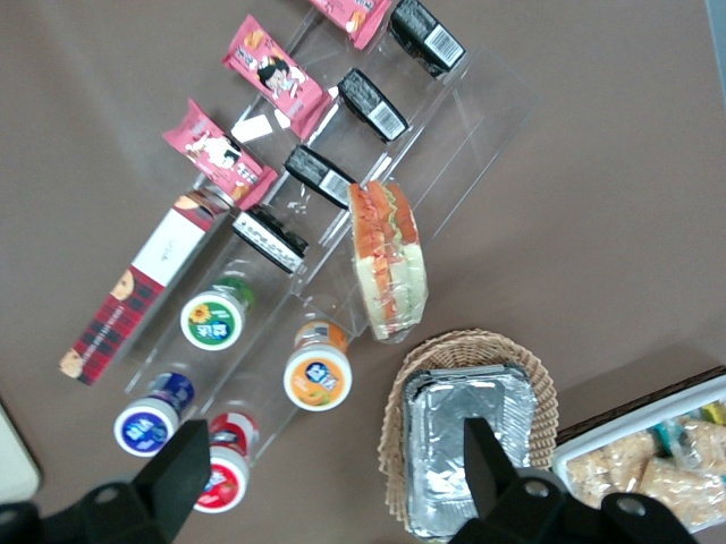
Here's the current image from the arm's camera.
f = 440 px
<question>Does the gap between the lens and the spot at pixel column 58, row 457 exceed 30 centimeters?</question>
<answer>Yes</answer>
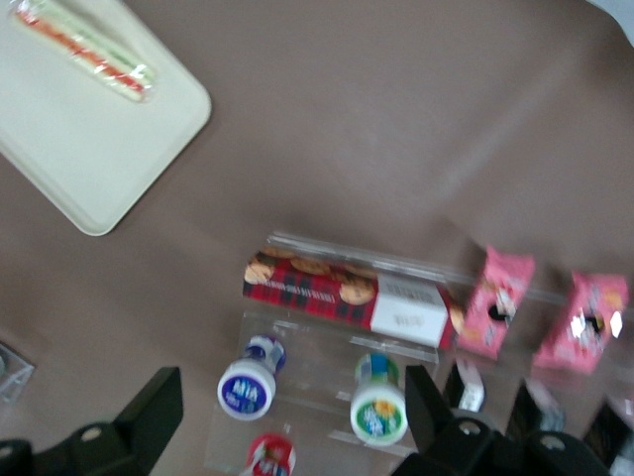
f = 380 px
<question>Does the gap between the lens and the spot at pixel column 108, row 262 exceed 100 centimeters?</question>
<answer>No</answer>
